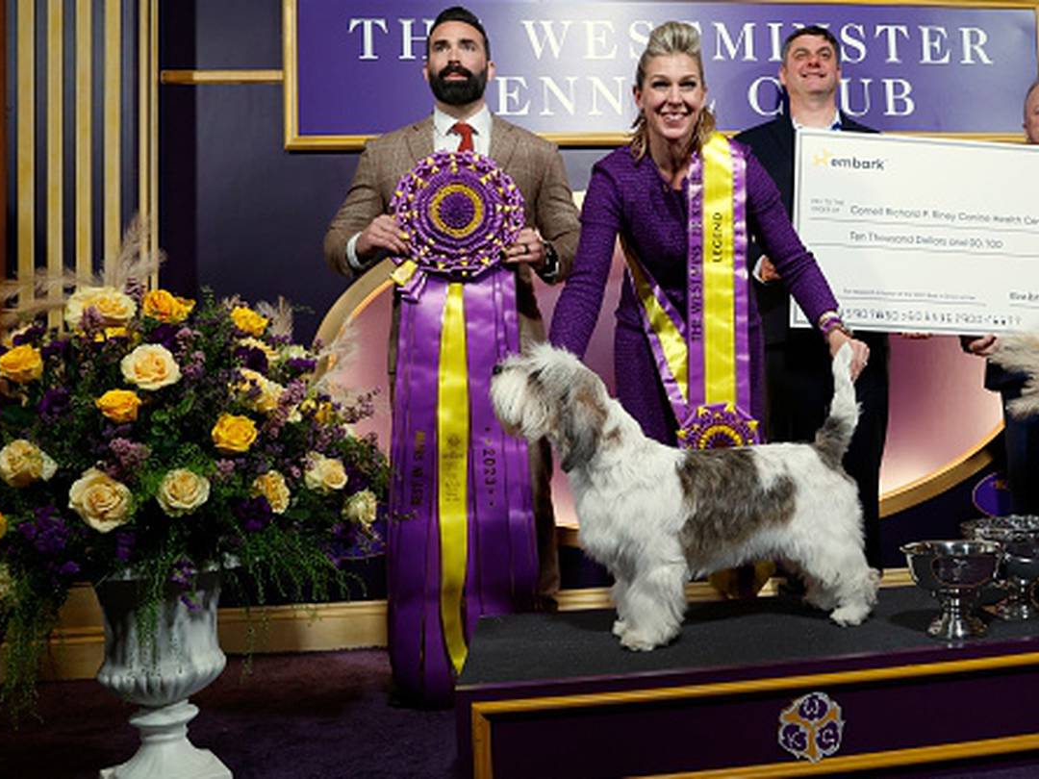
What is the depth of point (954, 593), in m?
2.23
